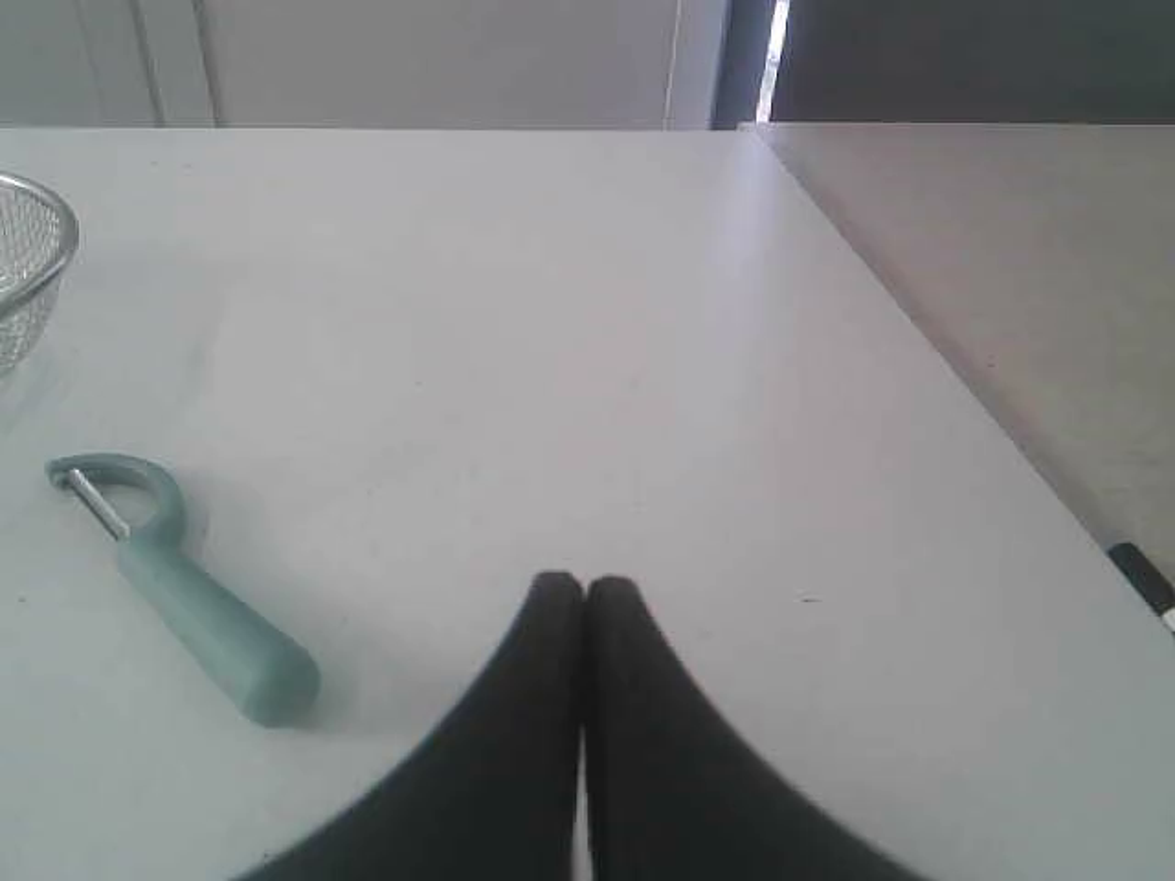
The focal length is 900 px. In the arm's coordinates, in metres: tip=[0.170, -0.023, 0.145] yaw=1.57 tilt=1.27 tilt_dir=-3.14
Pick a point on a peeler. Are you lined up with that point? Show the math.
Peeler: at (184, 593)
Going straight down, the gripper lands: below the picture
Offset right in the picture ≈ -0.134 m
Offset up in the picture ≈ 0.131 m
Picture right, in the arm's axes = (cos(yaw), sin(yaw)) = (cos(1.57), sin(1.57)) = (0.001, 1.000)
Picture up, in the arm's axes = (-sin(yaw), cos(yaw)) = (-1.000, 0.001)
Move = offset right · picture right + offset up · picture up = -0.134 · (0.001, 1.000) + 0.131 · (-1.000, 0.001) = (-0.131, -0.134) m
New position = tip + move = (0.170, -0.023) + (-0.131, -0.134) = (0.039, -0.157) m
Length of the move = √((-0.131)² + (-0.134)²) = 0.187 m
Lined up (within 0.02 m)? 0.187 ≥ 0.02, so no
